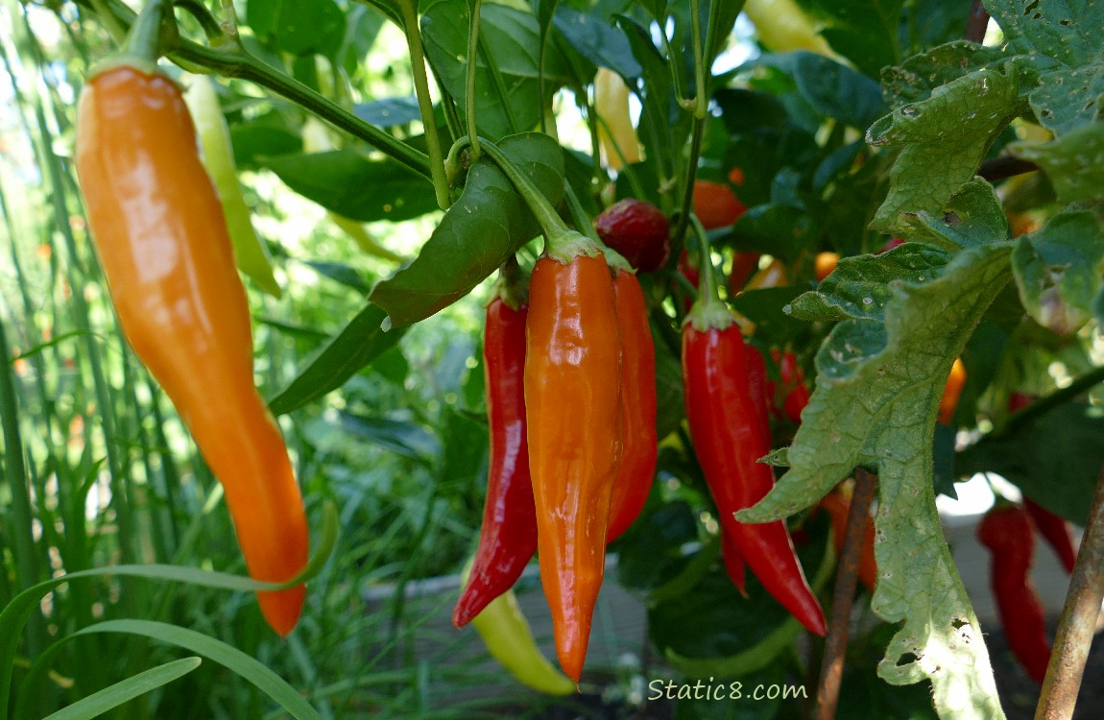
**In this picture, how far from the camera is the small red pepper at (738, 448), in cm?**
The camera is 30.9 cm from the small red pepper at (738, 448).

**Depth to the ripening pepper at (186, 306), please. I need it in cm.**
22.1 cm.

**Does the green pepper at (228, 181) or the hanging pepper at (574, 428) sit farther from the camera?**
Probably the green pepper.

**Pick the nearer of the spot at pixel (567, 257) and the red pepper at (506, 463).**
Pretty sure it's the spot at pixel (567, 257).

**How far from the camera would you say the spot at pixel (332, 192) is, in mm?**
Looks like 338 mm.

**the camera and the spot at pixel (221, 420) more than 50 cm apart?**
no

